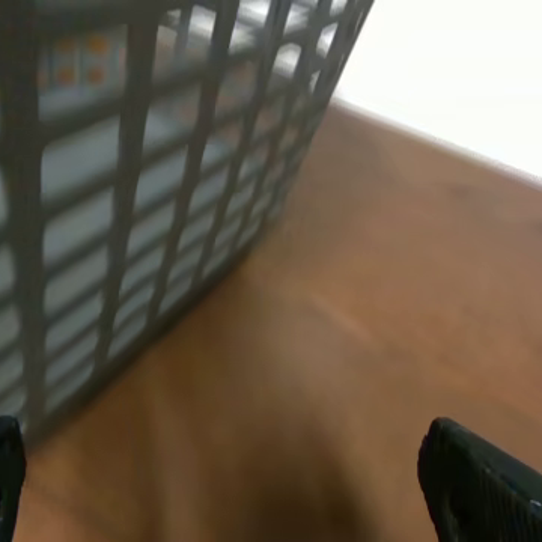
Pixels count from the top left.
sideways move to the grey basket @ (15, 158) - left: 4.3 centimetres
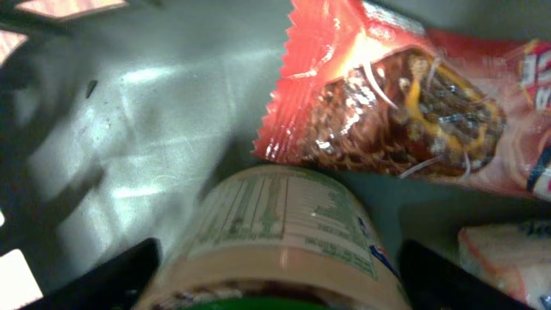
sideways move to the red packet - right: 3.6 centimetres
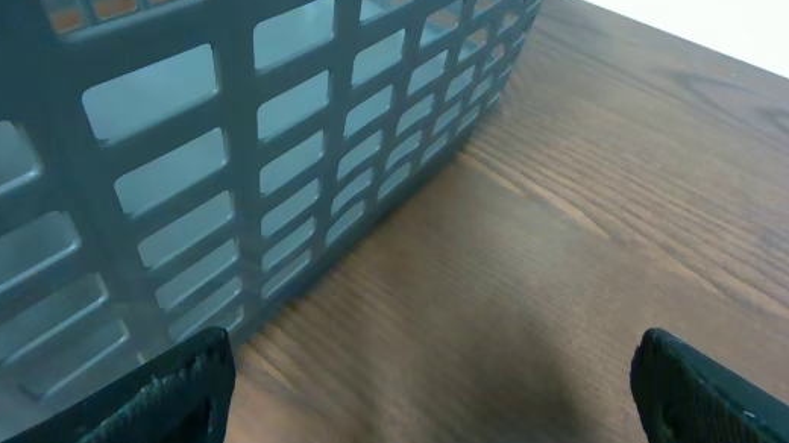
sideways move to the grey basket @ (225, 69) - left: 4.4 centimetres
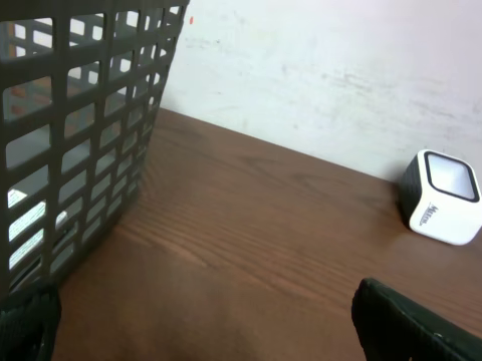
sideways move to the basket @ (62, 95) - left: 6.7 centimetres
